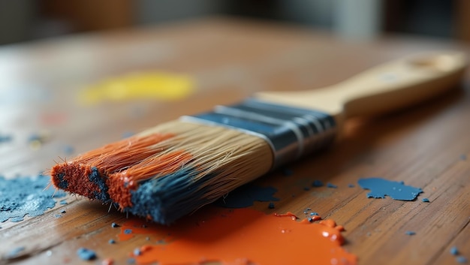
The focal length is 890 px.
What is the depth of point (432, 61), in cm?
43.6
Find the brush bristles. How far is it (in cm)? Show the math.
Location: (167, 169)
Opposite edges: (53, 182), (272, 155)
Apparent size = √((272 - 53)² + (182 - 155)²) = 221 px
Actual size ≈ 6.9 cm
Distance from the camera = focal length · actual size / apparent size = 890 · 6.9 / 221 = 27.8 cm
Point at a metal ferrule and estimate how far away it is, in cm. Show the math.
Location: (275, 127)
Opposite edges: (182, 116), (334, 137)
Apparent size = √((334 - 182)² + (137 - 116)²) = 153 px
Actual size ≈ 5.6 cm
Distance from the camera = focal length · actual size / apparent size = 890 · 5.6 / 153 = 32.6 cm
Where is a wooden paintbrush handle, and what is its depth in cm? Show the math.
Location: (382, 85)
Opposite edges: (257, 97), (465, 67)
Apparent size = √((465 - 257)² + (97 - 67)²) = 210 px
Actual size ≈ 9.1 cm
Distance from the camera = focal length · actual size / apparent size = 890 · 9.1 / 210 = 38.6 cm
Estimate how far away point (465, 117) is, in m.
0.384
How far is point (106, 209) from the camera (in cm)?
28.4
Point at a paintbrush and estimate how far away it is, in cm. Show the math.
Location: (244, 138)
Opposite edges: (64, 189), (463, 66)
Apparent size = √((463 - 64)² + (189 - 66)²) = 418 px
Actual size ≈ 14.2 cm
Distance from the camera = focal length · actual size / apparent size = 890 · 14.2 / 418 = 30.2 cm
